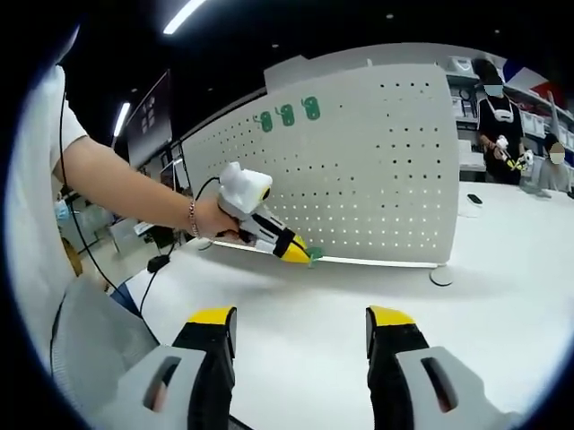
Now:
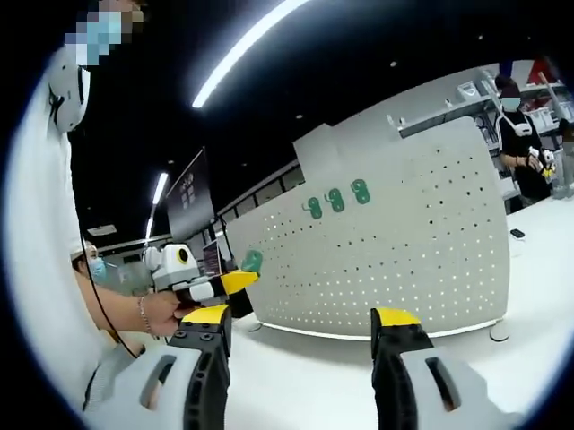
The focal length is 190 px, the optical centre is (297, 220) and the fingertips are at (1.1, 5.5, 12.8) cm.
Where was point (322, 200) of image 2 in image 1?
[273, 113]
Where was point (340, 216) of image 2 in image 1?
[289, 131]
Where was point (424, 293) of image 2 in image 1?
[365, 228]
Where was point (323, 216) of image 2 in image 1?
[273, 129]
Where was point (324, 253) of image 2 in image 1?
[271, 168]
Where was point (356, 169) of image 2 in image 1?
[312, 86]
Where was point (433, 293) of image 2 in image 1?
[374, 230]
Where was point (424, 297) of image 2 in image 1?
[365, 233]
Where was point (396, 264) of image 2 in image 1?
[341, 196]
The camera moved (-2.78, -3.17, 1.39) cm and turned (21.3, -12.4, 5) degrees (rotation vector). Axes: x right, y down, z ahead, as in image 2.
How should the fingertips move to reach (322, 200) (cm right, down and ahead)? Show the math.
In image 1: (273, 113)
Lens distortion: too large to triangulate
Depth: about 37.3 cm
Right of the camera = (x - centre x) * depth / focal length = (322 - 297) * 37.3 / 190 = 4.9 cm
Down from the camera = (y - centre y) * depth / focal length = (200 - 220) * 37.3 / 190 = -3.9 cm
Offset = (right, down, depth) - fingertips = (4.9, -3.9, 37.3) - (1.1, 5.5, 12.8) = (3.8, -9.4, 24.5) cm
Between the fingers? no
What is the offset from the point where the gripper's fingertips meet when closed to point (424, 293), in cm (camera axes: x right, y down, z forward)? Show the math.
In image 1: (365, 228)
Lens distortion: too large to triangulate
Depth: about 26.4 cm
Right of the camera: about 22.5 cm
Down from the camera: about 13.0 cm
Offset = (right, down, depth) - fingertips = (22.5, 13.0, 26.4) - (1.1, 5.5, 12.8) = (21.4, 7.5, 13.6) cm
Between the fingers? no
